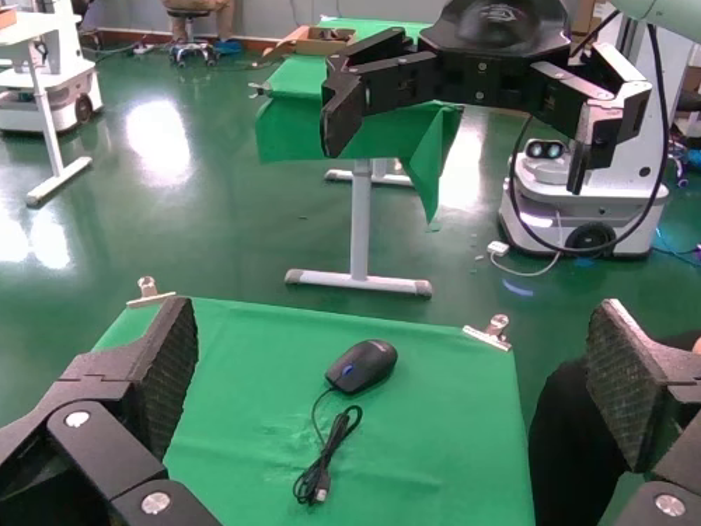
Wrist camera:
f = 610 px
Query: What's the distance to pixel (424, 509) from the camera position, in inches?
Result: The depth is 25.3 inches.
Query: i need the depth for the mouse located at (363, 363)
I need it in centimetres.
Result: The depth is 79.5 centimetres.
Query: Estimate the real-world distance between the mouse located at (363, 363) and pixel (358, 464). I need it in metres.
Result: About 0.145 metres, straight-line.
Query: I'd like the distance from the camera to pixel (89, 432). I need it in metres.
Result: The camera is 0.099 metres from pixel (89, 432).
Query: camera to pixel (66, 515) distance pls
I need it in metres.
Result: Its depth is about 0.102 metres.
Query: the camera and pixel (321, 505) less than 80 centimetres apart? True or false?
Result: True
